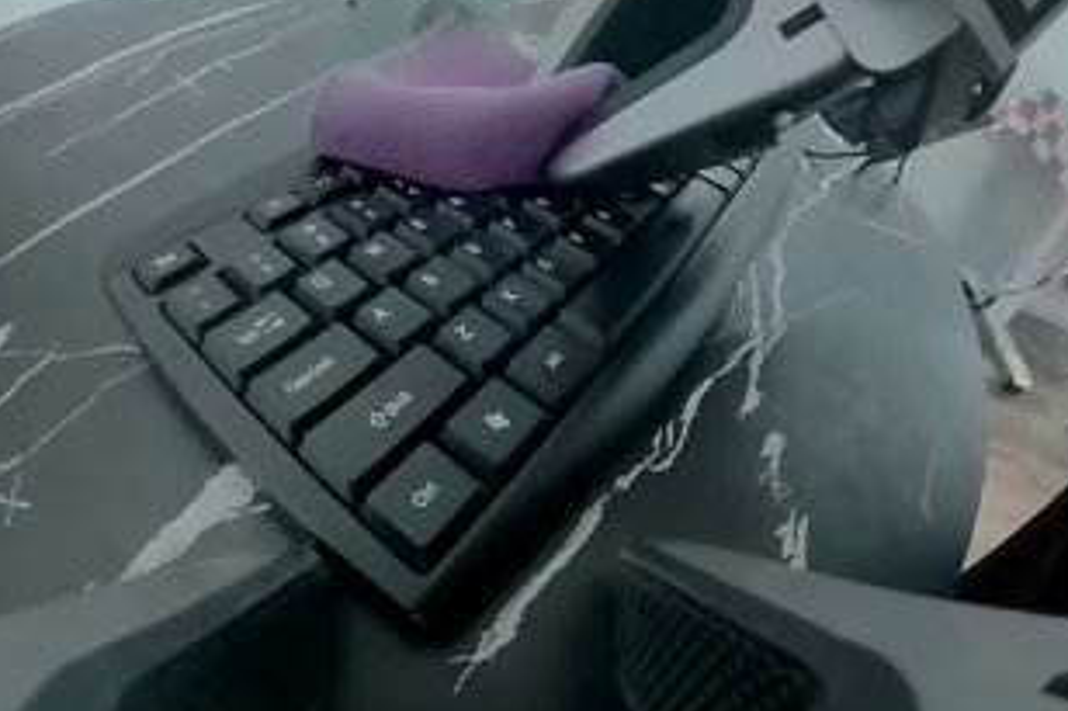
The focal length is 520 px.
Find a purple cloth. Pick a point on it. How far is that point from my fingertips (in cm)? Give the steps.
Where the fingertips would meet: pixel (518, 547), depth: about 11.0 cm
Purple cloth: pixel (455, 116), depth: about 16.4 cm
Forward = object depth - fingertip depth = 16.4 - 11.0 = 5.4 cm
Right of the fingertips: about -1.7 cm
Down from the fingertips: about -11.5 cm
Total distance = sqrt(forward^2 + right^2 + down^2) = sqrt(5.4^2 + (-1.7)^2 + (-11.5)^2) = 12.8 cm
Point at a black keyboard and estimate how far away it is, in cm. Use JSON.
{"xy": [424, 365], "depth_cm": 12.3}
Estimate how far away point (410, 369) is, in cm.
12.2
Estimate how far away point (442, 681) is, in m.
0.090
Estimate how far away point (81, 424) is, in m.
0.119
